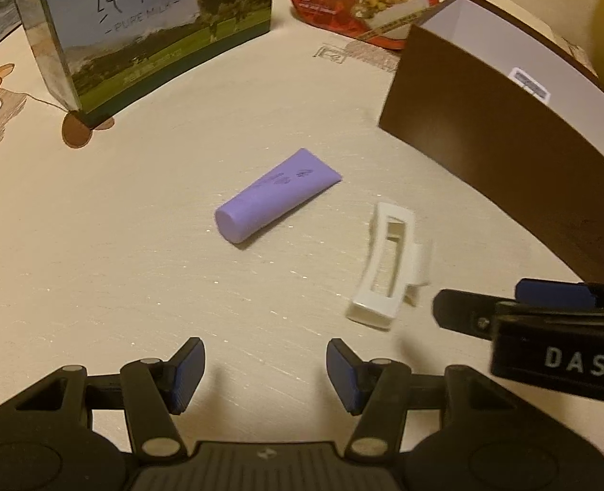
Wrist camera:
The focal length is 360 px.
- distance camera pixel (313, 226)
Options: 51 centimetres | 7 centimetres | 27 centimetres | 14 centimetres
- 27 centimetres
- Need depth of pixel (14, 103) from the camera.
Options: 13 centimetres | 20 centimetres | 30 centimetres | 8 centimetres
- 30 centimetres
- In this photo, does the purple tube near (276, 201) lie less than 50 centimetres from the point the shot was taken from?
Options: Yes | No
- Yes
- Is the distance from the camera to pixel (399, 371) smaller than the distance from the camera to pixel (142, 310)?
Options: Yes | No
- Yes
- what depth is pixel (295, 473) at
Options: 12 centimetres | 2 centimetres | 25 centimetres | 5 centimetres
- 5 centimetres
- I'm checking: pixel (192, 251) further than 10 centimetres from the camera?
Options: No | Yes
- Yes
- the depth at pixel (418, 151)?
Options: 33 centimetres | 15 centimetres | 70 centimetres
- 33 centimetres
- How far is pixel (142, 310) away from the purple tube near (276, 201)?
Options: 12 centimetres | 24 centimetres | 17 centimetres
- 12 centimetres
